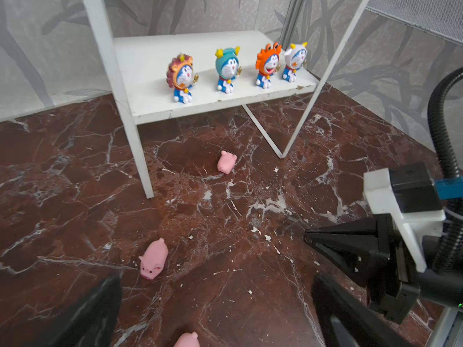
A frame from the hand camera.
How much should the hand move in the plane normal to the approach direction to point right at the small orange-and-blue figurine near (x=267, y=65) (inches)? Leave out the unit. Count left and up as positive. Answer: (-3, 4)
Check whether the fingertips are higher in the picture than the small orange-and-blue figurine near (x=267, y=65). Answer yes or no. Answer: no
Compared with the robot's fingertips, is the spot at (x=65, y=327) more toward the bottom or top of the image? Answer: bottom
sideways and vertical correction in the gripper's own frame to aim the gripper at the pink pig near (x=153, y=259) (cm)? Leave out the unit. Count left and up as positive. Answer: (8, -13)
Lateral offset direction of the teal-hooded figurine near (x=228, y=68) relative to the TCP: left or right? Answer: right
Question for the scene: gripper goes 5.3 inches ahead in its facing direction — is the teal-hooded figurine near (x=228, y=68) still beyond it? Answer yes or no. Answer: yes
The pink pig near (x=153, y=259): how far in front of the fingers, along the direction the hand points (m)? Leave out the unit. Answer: 0.13
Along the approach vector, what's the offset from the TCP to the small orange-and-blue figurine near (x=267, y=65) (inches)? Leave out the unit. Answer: 9
